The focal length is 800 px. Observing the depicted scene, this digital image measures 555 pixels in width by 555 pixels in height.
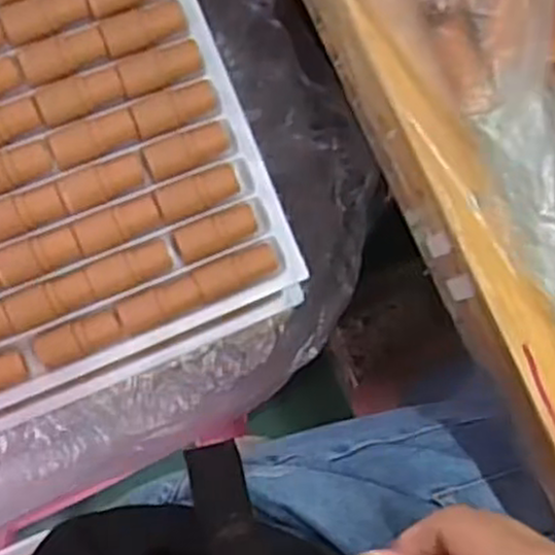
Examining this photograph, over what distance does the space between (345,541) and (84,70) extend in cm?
34.7

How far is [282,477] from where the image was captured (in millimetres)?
435

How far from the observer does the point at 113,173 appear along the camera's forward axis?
53.7 cm

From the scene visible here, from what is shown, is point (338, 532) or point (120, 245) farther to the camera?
point (120, 245)

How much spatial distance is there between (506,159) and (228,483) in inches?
8.59

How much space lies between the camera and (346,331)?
3.280ft

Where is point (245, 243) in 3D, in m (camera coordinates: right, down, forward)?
(-0.022, -0.023, 0.558)

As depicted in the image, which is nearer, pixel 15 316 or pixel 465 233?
pixel 465 233

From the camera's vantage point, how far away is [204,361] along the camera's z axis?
1.938 ft

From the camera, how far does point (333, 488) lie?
1.418 feet

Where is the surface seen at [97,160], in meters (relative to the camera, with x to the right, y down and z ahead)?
(-0.119, -0.077, 0.534)

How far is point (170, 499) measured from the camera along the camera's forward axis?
17.62 inches

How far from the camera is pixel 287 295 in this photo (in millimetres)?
597

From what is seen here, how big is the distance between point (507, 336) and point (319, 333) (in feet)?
0.875

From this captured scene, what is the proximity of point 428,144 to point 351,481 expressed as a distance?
0.187 m

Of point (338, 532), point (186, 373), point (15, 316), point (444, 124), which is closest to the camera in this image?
point (444, 124)

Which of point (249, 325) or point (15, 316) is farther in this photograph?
point (249, 325)

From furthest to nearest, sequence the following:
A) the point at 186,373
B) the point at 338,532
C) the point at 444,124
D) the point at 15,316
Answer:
the point at 186,373 → the point at 15,316 → the point at 338,532 → the point at 444,124

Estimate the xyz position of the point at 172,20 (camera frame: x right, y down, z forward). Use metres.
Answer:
(-0.071, -0.173, 0.557)

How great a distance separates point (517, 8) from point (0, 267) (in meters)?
0.345

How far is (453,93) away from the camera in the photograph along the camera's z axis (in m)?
0.369

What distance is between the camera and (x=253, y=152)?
0.569 m

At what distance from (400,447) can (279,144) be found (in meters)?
0.241
